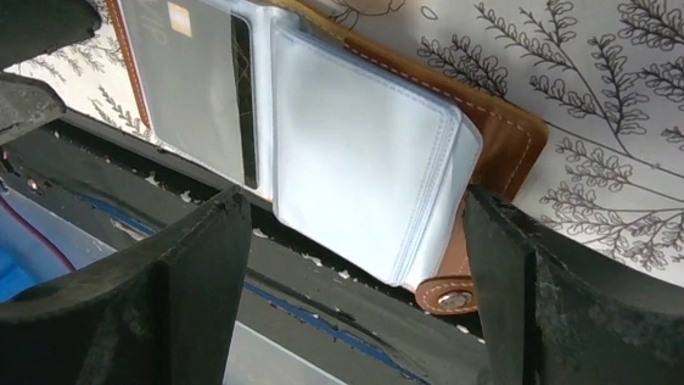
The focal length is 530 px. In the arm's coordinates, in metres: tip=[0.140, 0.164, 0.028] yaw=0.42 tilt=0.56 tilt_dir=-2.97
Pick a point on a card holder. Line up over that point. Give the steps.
Card holder: at (370, 133)
Where the gripper would land: (379, 166)
Offset right in the image ≈ -0.004 m
Offset up in the image ≈ 0.011 m
Image right, in the arm's axes = (cos(yaw), sin(yaw)) = (cos(0.42), sin(0.42)) = (0.913, 0.408)
Image up, in the arm's axes = (-sin(yaw), cos(yaw)) = (-0.408, 0.913)
Move = offset right × image right + offset up × image up = -0.004 × (0.913, 0.408) + 0.011 × (-0.408, 0.913) = (-0.008, 0.008) m
Goal = tip + move = (0.140, 0.164) + (-0.008, 0.008) = (0.132, 0.172) m
Distance to move = √((-0.008)² + 0.008²) = 0.011 m
Lined up to begin with (within 0.02 m)? 0.011 < 0.02, so yes
